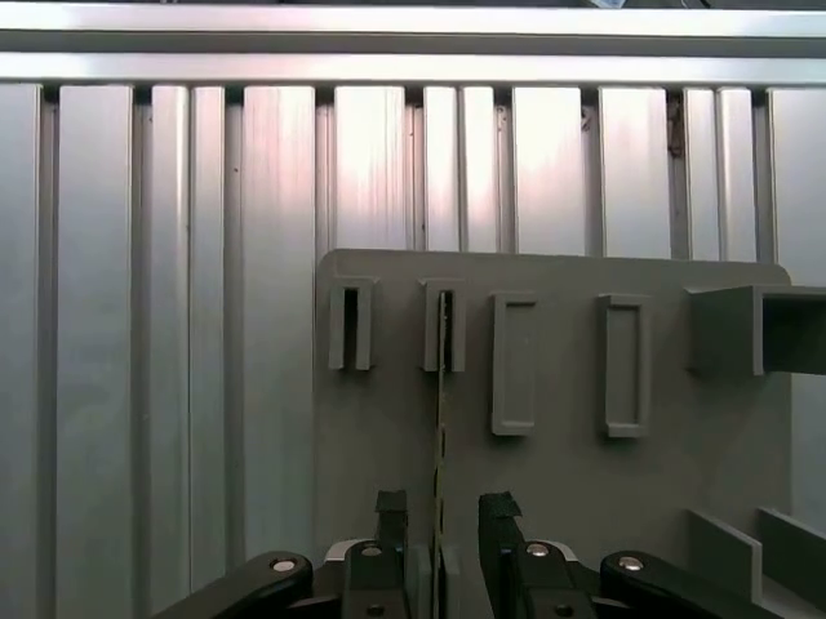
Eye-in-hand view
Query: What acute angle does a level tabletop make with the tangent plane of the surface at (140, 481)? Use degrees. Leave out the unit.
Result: 0
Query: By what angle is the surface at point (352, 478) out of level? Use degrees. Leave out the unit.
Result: 2
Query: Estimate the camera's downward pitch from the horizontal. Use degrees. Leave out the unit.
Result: 86
